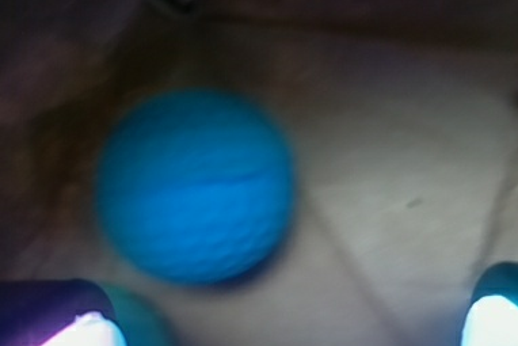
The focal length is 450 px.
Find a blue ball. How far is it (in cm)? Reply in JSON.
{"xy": [194, 177], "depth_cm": 8.5}
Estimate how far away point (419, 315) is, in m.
0.096
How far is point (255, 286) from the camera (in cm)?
10.6
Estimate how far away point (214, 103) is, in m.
0.093
